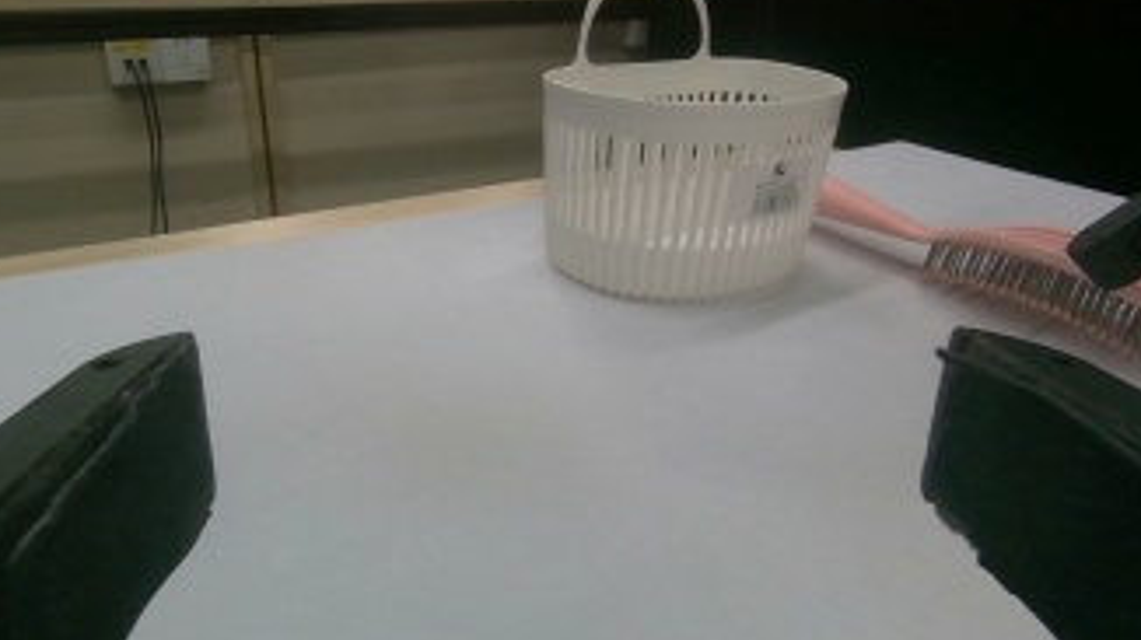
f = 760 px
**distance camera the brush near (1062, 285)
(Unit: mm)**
354 mm

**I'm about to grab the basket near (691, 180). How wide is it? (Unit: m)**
0.140 m

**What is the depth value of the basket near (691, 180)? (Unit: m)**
0.346 m

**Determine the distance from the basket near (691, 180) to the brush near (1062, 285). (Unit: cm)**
18.3 cm

